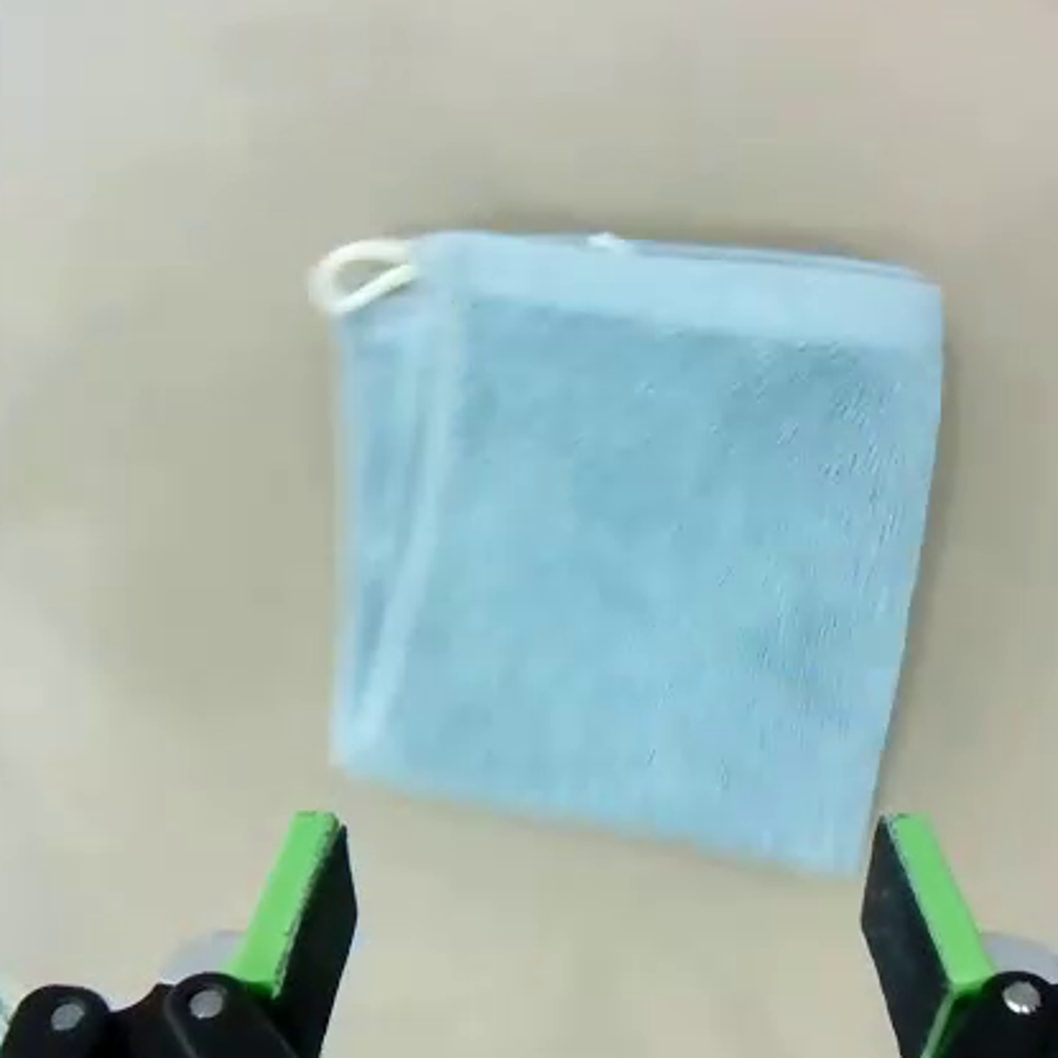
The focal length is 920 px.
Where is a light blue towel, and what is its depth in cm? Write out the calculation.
Location: (641, 462)
Edges: (589, 821), (650, 245)
Span in pixels = √((650 − 589)² + (821 − 245)²) = 579 px
Physical span ≈ 17.0 cm
Distance = focal length × physical span / span in pixels = 920 × 17.0 / 579 = 27.0 cm
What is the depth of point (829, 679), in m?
0.26
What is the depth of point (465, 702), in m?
0.27
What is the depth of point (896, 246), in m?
0.26
